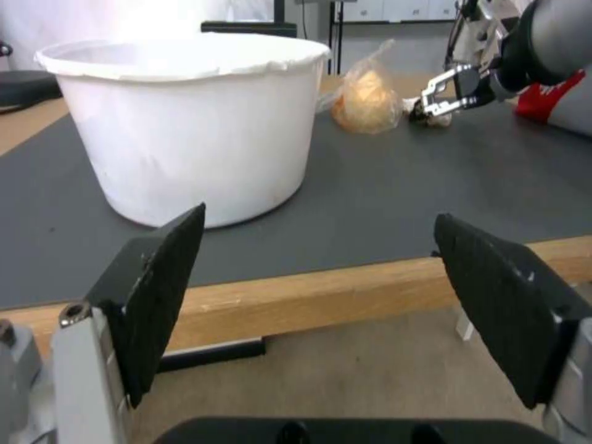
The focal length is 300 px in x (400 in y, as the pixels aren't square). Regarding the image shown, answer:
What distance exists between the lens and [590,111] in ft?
1.295

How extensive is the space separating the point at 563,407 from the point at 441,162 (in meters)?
0.300

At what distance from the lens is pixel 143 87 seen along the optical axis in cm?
16.7

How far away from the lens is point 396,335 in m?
1.230

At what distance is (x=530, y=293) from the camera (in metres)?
0.078

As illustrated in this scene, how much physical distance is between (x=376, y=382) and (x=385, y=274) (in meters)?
0.990

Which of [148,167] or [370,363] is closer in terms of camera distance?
[148,167]

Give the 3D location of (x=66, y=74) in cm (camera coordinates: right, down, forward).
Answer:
(-13.3, -6.5, 17.3)

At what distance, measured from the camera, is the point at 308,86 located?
0.219 metres

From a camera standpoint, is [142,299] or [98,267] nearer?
[142,299]

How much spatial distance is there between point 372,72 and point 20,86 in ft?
1.876

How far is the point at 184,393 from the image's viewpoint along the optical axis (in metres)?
1.035

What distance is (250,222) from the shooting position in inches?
9.36

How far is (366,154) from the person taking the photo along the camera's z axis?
0.352 meters

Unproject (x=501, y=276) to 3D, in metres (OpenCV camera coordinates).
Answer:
(0.061, 0.012, 0.088)

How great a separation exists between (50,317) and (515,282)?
8.52 inches

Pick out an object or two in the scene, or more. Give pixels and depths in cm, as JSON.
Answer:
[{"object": "white bowl", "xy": [185, 123], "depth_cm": 18.0}]

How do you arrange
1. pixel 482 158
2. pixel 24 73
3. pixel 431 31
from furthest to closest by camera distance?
pixel 431 31 → pixel 24 73 → pixel 482 158
